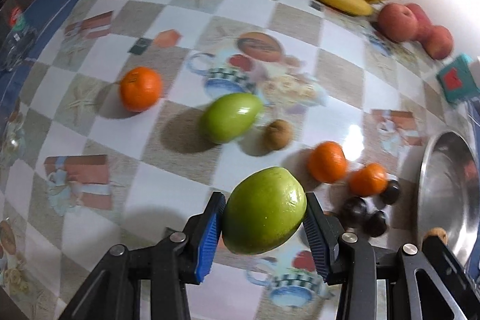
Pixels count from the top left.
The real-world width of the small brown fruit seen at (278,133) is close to 2.4 cm.
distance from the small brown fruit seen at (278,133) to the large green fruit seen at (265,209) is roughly 8.7 cm
